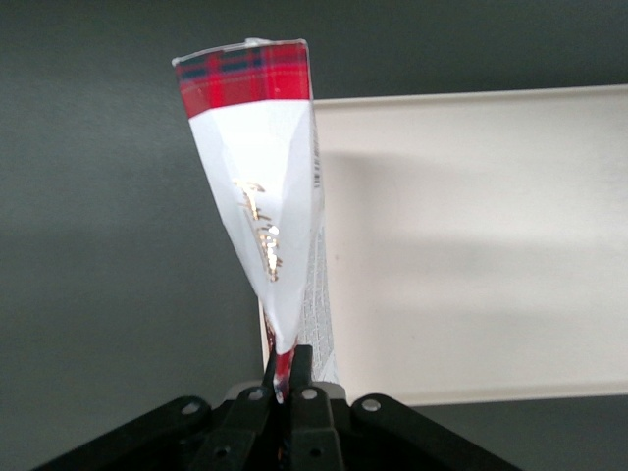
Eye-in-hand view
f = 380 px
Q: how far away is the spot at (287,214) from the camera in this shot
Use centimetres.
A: 13.5
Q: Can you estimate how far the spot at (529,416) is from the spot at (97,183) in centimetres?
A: 44.6
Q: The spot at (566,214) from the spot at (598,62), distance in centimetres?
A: 12.6
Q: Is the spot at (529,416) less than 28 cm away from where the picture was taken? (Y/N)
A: N
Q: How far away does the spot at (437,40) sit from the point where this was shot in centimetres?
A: 30.8
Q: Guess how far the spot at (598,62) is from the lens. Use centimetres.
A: 31.2
